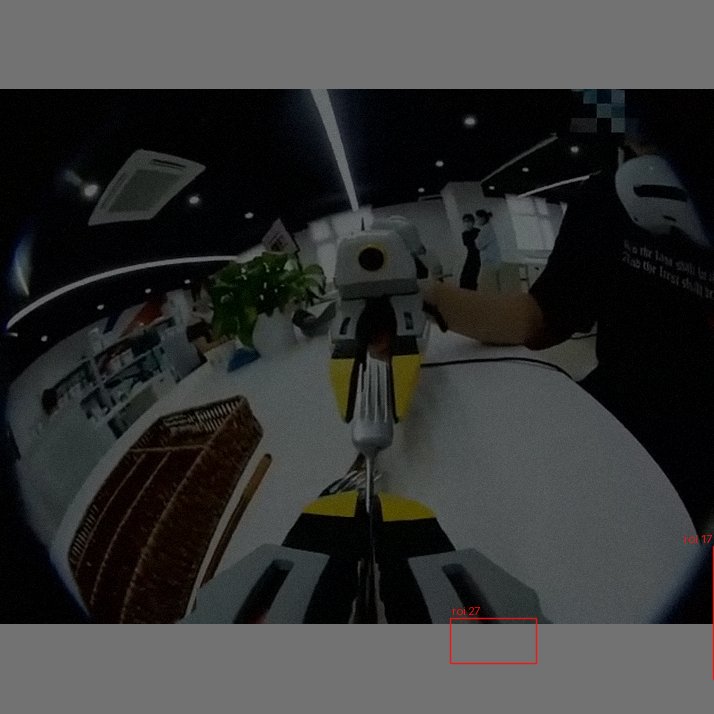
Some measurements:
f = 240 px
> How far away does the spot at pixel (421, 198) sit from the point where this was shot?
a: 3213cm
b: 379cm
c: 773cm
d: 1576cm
b
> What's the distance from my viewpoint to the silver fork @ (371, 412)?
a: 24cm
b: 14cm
b
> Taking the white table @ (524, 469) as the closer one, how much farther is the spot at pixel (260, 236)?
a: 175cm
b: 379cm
b
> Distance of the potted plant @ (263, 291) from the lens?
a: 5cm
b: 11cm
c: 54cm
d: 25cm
c
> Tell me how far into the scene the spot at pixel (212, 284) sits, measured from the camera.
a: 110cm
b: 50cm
b
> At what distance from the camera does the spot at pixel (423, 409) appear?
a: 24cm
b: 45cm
a
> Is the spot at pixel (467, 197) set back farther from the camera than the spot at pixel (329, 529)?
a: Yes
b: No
a
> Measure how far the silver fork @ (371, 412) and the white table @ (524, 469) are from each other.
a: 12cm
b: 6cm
a
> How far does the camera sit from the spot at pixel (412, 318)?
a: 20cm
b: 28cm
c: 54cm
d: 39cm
a
